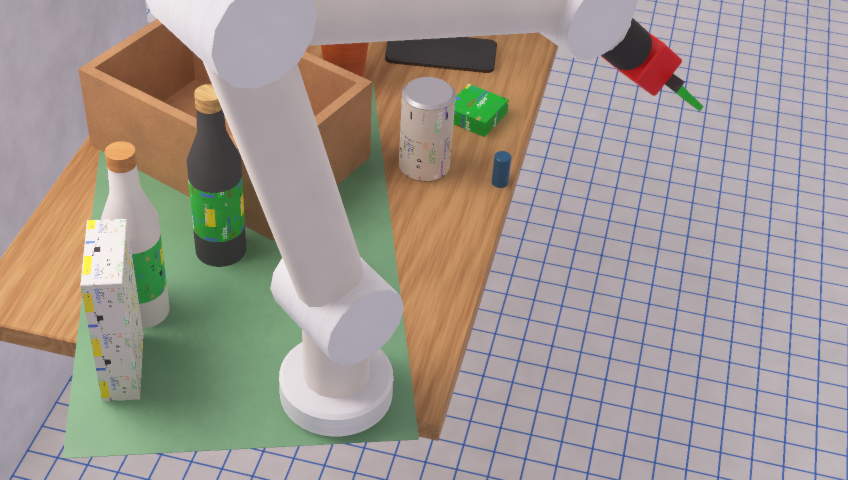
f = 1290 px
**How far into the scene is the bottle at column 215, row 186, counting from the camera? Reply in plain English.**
The bottle at column 215, row 186 sits about 1.43 metres away.

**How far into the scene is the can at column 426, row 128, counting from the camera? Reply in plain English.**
The can at column 426, row 128 sits about 1.58 metres away.

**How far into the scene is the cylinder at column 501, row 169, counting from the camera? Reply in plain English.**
The cylinder at column 501, row 169 sits about 1.62 metres away.

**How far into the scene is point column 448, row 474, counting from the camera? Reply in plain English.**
Point column 448, row 474 sits about 2.30 metres away.

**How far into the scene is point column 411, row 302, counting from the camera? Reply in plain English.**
Point column 411, row 302 sits about 1.49 metres away.

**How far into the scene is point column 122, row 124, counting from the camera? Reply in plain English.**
Point column 122, row 124 sits about 1.60 metres away.

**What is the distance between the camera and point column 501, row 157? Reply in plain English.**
Its depth is about 1.62 metres.

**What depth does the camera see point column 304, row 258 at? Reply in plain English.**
Its depth is about 1.17 metres.

